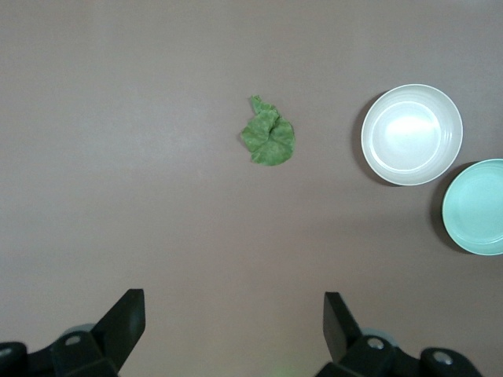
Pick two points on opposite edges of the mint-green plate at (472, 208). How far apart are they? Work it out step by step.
True size ≈ 18.2 cm
Edge pixels: (472, 165), (472, 252)
Size in pixels = 252 - 165 = 87 px
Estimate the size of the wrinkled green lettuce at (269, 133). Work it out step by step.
True size ≈ 11.2 cm
Edge pixels: (261, 163), (276, 109)
Size in pixels = sqrt((276 - 261)^2 + (163 - 109)^2) = 56 px
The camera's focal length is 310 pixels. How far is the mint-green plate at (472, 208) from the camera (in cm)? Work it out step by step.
Depth = focal length * true size / size in pixels = 310 * 18.2 / 87 = 64.9 cm
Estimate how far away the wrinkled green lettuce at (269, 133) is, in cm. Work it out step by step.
Depth = focal length * true size / size in pixels = 310 * 11.2 / 56 = 62.0 cm
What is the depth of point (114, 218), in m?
0.656
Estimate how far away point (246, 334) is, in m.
0.681
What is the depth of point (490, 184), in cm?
62.3
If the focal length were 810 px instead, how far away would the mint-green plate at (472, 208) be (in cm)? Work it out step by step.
Depth = focal length * true size / size in pixels = 810 * 18.2 / 87 = 169.4 cm
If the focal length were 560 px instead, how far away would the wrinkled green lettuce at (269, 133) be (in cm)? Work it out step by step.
Depth = focal length * true size / size in pixels = 560 * 11.2 / 56 = 112.0 cm
